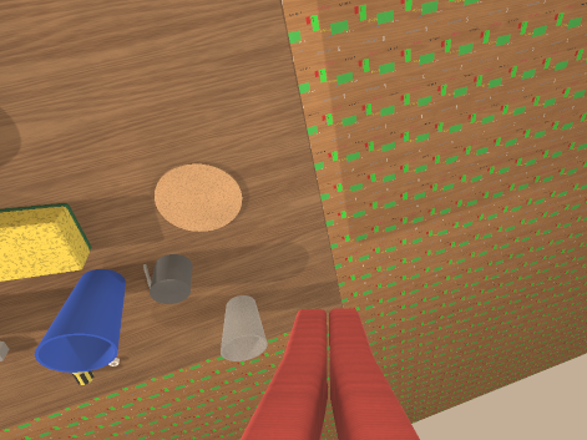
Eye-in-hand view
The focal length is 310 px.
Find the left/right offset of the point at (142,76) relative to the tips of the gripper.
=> Left 174 millimeters.
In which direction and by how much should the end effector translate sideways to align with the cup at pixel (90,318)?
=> Left 262 millimeters.
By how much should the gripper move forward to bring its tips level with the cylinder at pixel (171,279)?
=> Approx. 273 millimeters.
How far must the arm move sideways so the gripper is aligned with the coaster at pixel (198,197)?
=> Left 156 millimeters.
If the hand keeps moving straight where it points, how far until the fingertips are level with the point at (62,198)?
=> Approx. 250 millimeters.
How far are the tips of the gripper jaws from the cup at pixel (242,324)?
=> Approx. 402 millimeters.
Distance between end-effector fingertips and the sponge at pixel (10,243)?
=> Approx. 388 millimeters.
